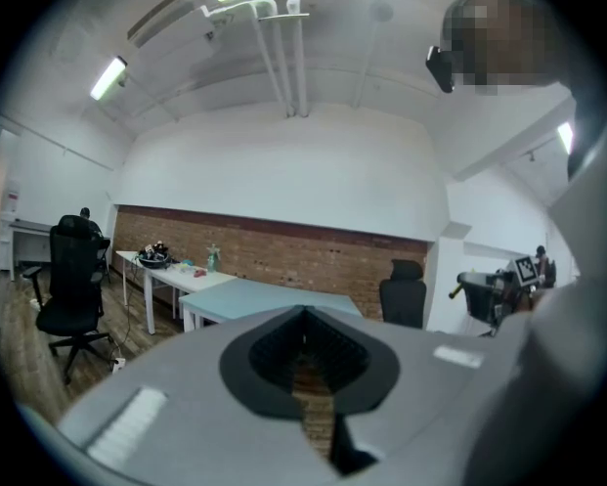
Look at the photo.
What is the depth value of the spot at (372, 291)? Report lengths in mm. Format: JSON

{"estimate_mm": 1442}

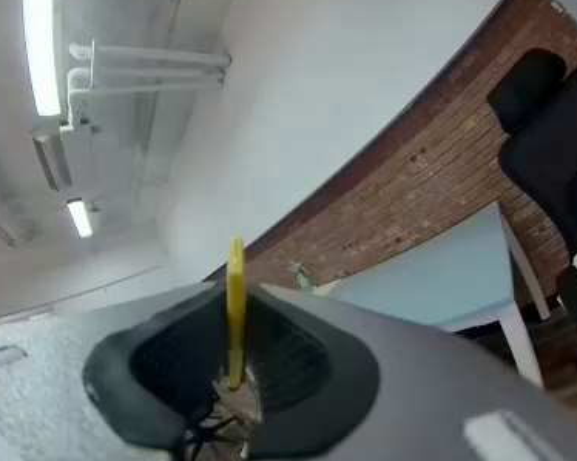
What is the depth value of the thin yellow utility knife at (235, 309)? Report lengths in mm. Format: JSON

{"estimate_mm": 107}

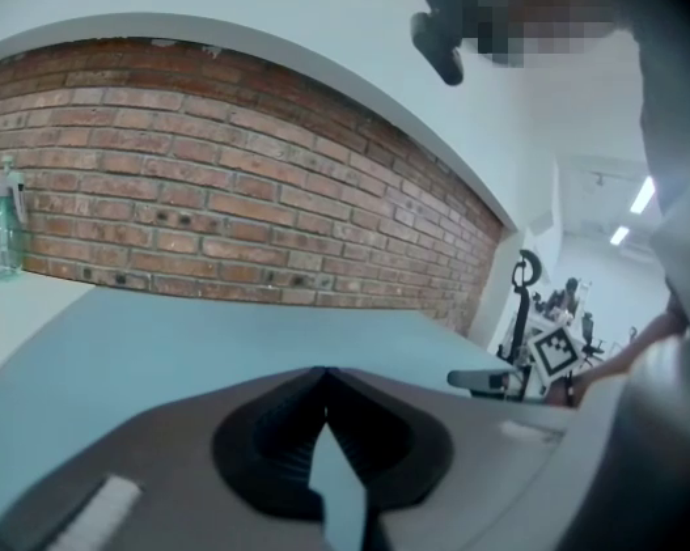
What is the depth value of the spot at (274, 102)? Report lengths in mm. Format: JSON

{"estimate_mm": 402}

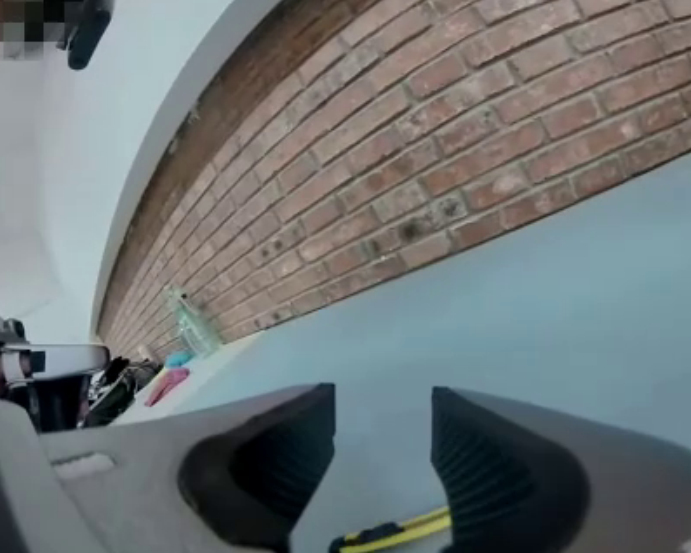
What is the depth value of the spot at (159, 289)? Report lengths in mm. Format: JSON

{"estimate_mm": 1147}

